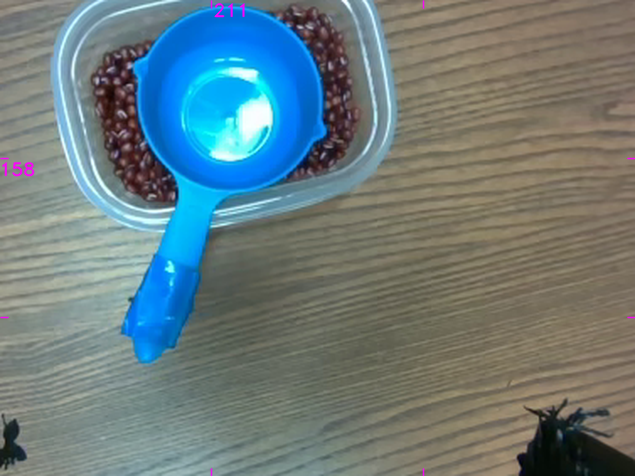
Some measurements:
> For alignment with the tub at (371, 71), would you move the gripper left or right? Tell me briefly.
Right, as far as I can tell.
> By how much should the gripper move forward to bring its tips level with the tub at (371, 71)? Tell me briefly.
About 8.3 inches along the axis.
